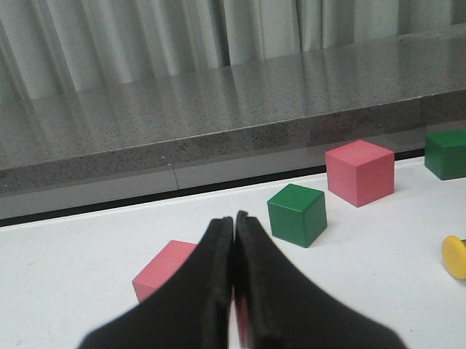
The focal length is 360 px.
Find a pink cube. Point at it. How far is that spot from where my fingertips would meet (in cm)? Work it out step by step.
Where the fingertips would meet: pixel (232, 261), depth ≈ 11.6 cm
Pink cube: pixel (360, 166), depth ≈ 43.5 cm
Ahead = object depth − fingertip depth = 43.5 − 11.6 = 31.9 cm
Right of the fingertips ≈ 15.4 cm
Down from the fingertips ≈ -2.4 cm
Distance = √(ahead² + right² + down²) = √(31.9² + 15.4² + (-2.4)²) = 35.5 cm
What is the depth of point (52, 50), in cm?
102.3
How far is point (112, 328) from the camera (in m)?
0.057
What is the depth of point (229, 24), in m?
1.072
